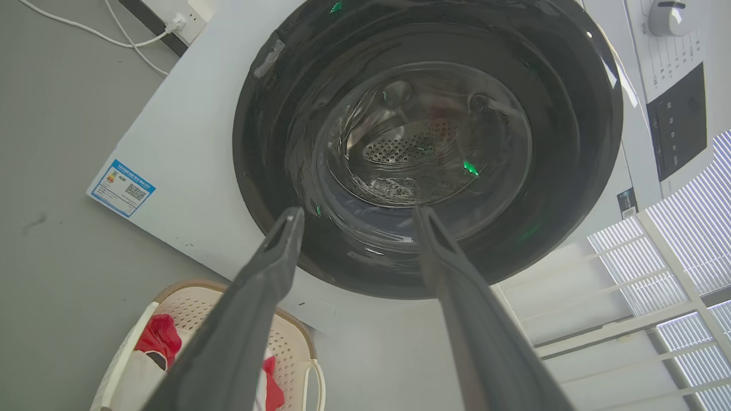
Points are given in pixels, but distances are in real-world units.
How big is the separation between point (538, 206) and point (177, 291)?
21.50 inches

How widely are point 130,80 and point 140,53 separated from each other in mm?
131

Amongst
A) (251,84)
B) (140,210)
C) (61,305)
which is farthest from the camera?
(140,210)

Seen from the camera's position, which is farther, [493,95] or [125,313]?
[125,313]

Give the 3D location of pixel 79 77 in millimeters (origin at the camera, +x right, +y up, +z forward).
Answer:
(-635, 266, 589)

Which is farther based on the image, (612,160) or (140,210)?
(140,210)

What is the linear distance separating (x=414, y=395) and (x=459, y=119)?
36.56 inches

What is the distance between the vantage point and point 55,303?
38.2 cm

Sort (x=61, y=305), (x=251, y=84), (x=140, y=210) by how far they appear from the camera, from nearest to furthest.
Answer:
1. (x=251, y=84)
2. (x=61, y=305)
3. (x=140, y=210)

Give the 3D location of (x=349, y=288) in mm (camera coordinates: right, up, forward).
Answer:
(-28, -172, 521)

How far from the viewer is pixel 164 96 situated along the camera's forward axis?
35.4 centimetres

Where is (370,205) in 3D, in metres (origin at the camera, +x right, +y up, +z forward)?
(0.011, -0.015, 0.497)

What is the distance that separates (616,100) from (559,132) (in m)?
0.07

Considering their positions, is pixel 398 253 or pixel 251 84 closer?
pixel 251 84

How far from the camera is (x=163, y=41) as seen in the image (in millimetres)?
858

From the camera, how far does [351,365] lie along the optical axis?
773 mm

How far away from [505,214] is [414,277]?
7.56 inches

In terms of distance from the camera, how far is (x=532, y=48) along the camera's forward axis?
11.36 inches

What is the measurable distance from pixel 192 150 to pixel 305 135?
0.566ft

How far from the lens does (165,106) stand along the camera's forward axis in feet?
1.19

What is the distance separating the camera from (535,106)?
0.33 metres

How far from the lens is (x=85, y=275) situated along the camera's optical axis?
42.9cm

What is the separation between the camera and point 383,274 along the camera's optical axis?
1.679 ft
